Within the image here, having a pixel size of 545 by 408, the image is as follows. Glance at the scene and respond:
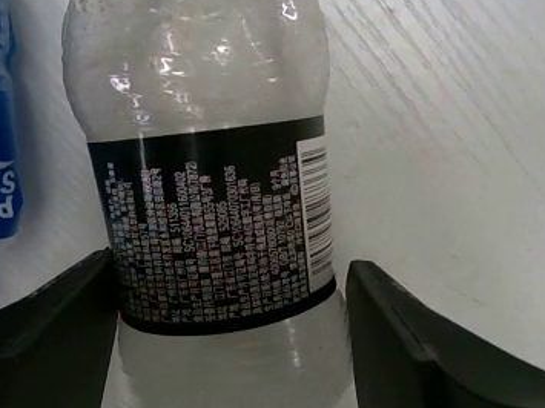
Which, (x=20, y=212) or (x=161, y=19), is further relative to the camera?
(x=20, y=212)

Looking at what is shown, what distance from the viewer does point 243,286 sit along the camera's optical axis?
0.400 ft

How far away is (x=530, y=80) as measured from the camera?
171 mm

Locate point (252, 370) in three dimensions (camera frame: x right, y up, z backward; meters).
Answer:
(-0.004, -0.035, -0.128)

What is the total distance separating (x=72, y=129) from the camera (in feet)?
0.565

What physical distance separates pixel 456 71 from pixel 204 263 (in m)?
0.096

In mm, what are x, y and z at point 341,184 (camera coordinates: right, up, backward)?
(20, 6, -177)

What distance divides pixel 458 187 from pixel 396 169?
19mm

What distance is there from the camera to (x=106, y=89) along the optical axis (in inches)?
4.64

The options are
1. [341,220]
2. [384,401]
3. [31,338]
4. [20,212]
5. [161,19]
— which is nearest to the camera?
[384,401]

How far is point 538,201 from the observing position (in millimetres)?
178

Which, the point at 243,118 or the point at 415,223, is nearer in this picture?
the point at 243,118

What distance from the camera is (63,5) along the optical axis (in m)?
0.165

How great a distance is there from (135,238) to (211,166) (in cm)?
2.2

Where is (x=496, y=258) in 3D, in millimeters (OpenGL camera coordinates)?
(67, -16, -182)

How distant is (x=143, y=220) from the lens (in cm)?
12.0

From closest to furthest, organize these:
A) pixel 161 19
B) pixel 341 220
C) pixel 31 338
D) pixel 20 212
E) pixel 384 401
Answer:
pixel 384 401, pixel 31 338, pixel 161 19, pixel 20 212, pixel 341 220

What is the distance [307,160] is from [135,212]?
0.121ft

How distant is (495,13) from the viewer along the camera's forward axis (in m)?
0.167

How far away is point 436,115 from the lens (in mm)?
173

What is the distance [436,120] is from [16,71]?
0.396 ft

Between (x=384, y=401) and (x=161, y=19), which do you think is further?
(x=161, y=19)
